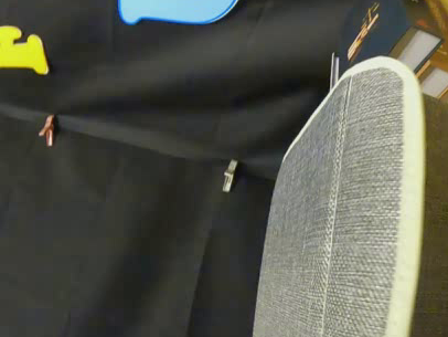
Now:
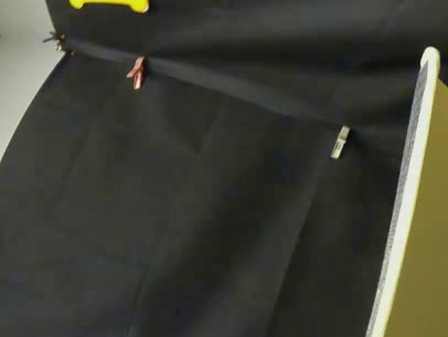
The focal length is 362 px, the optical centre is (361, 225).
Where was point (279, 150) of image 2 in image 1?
[174, 188]
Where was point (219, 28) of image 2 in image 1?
[107, 83]
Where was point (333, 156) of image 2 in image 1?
[225, 189]
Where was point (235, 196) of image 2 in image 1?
[139, 234]
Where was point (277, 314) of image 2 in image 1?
out of view
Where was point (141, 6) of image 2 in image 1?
[43, 68]
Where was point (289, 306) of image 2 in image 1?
[200, 332]
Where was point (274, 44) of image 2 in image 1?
[154, 92]
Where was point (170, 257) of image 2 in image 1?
[92, 295]
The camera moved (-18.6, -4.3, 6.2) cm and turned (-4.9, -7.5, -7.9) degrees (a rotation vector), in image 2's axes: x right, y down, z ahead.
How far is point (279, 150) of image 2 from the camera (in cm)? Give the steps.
Match in image 1: (174, 188)
Lens distortion: too large to triangulate
Depth by eye ≈ 103.1 cm
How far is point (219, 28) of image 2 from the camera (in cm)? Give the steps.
Match in image 1: (107, 83)
Lens distortion: too large to triangulate
Depth by eye ≈ 76.0 cm
